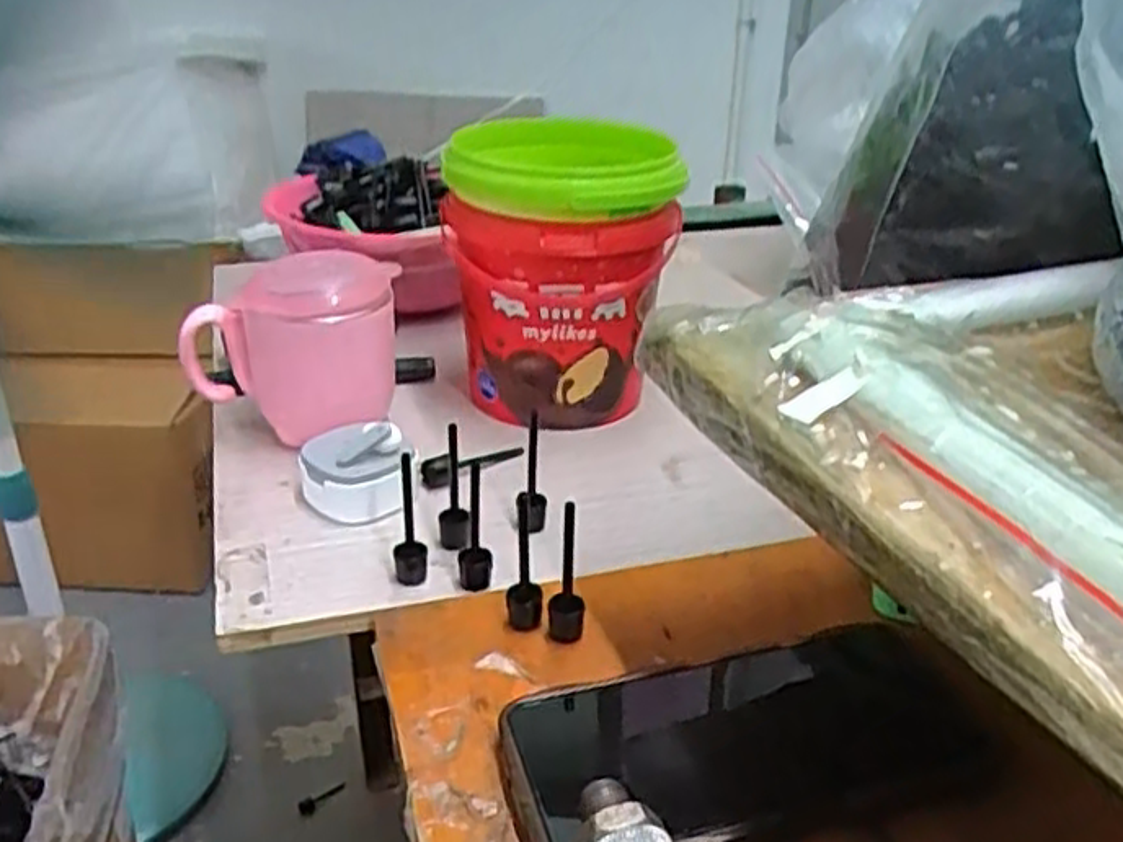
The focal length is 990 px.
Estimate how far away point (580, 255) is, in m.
0.53
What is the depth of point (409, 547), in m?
0.44
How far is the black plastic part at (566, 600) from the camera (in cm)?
40.5
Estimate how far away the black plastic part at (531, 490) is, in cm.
48.4
